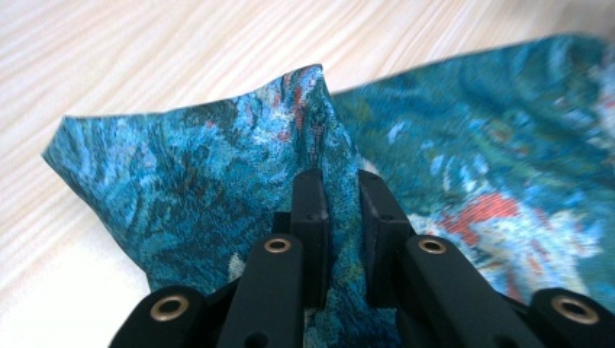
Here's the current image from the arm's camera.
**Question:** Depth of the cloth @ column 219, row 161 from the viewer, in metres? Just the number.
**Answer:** 0.118

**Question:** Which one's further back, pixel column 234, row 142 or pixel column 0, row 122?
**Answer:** pixel column 0, row 122

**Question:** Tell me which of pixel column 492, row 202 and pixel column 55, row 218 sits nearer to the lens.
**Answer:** pixel column 492, row 202

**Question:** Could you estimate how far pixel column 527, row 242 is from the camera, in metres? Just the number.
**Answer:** 0.102

